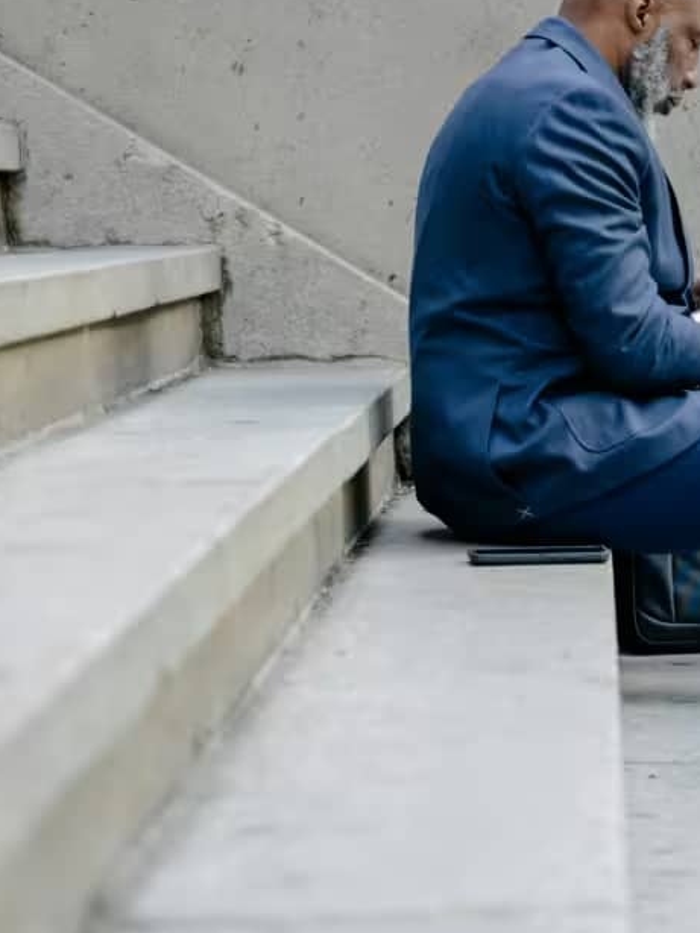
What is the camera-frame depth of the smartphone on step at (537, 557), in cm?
410.2
